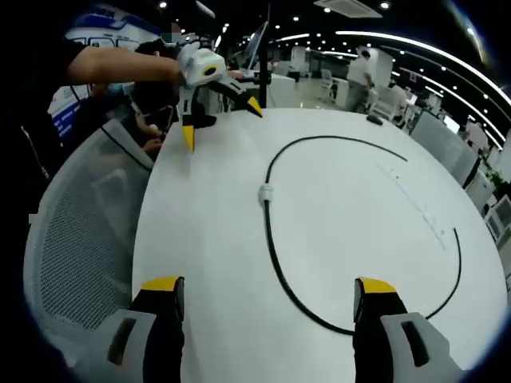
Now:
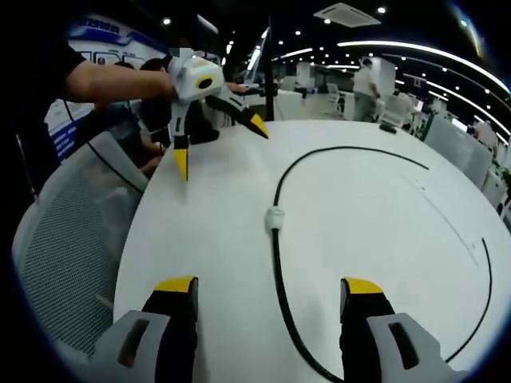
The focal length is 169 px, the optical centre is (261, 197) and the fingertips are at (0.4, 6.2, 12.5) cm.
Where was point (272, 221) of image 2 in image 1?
[264, 194]
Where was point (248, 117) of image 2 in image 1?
[245, 99]
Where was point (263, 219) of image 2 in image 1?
[257, 192]
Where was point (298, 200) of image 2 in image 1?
[285, 180]
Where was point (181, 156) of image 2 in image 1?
[189, 132]
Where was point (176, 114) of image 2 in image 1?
[183, 97]
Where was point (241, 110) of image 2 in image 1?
[239, 93]
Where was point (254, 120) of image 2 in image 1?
[250, 102]
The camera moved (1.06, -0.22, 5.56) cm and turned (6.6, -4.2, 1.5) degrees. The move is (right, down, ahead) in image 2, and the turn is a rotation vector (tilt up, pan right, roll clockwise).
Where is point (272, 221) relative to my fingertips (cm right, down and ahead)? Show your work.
Same point in image 1: (264, 194)
Lens distortion: small
Corrected for the turn = (264, 194) rotated by (-6.6, 4.2, -1.5) degrees = (277, 213)
Disparity in y = 213 - 221 = -8 px, too small to triangulate
Estimated depth ~ 21.5 cm
Right of the camera ~ 1.5 cm
Down from the camera ~ 3.2 cm
Offset = (right, down, depth) - fingertips = (1.5, 3.2, 21.5) - (0.4, 6.2, 12.5) = (1.1, -3.0, 9.0) cm
Between the fingers? no
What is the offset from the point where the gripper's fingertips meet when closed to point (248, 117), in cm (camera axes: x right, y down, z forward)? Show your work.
Same point in image 1: (245, 99)
Lens distortion: too large to triangulate
Estimated depth ~ 27.4 cm
Right of the camera ~ -2.2 cm
Down from the camera ~ -14.0 cm
Offset = (right, down, depth) - fingertips = (-2.2, -14.0, 27.4) - (0.4, 6.2, 12.5) = (-2.6, -20.2, 14.9) cm
Between the fingers? no
